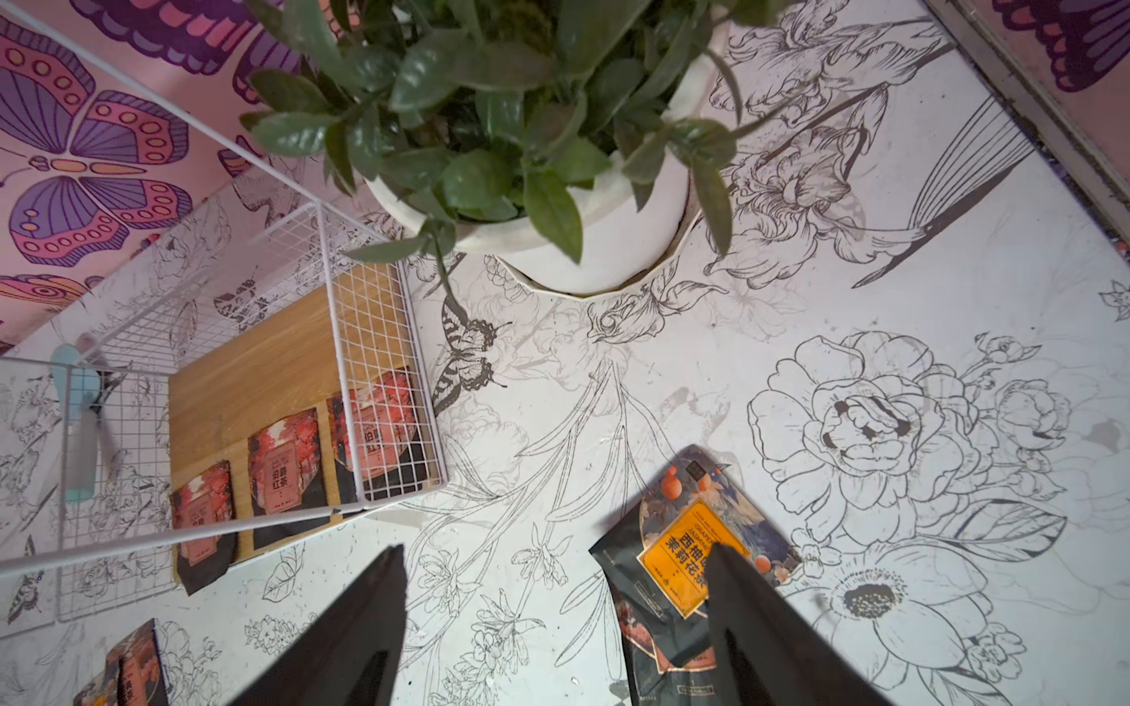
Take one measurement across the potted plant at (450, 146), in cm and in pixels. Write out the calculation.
Actual span ≈ 13.7 cm
Edges: (262, 146), (735, 146)
Span in pixels = 735 − 262 = 473 px
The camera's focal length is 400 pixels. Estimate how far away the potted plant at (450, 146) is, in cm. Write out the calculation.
Depth = focal length × actual span ÷ span in pixels = 400 × 13.7 ÷ 473 = 11.6 cm
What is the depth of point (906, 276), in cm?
22.1
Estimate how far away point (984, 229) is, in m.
0.21
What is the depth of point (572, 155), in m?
0.11
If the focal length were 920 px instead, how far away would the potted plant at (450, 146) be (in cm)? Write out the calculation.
Depth = focal length × actual span ÷ span in pixels = 920 × 13.7 ÷ 473 = 26.6 cm
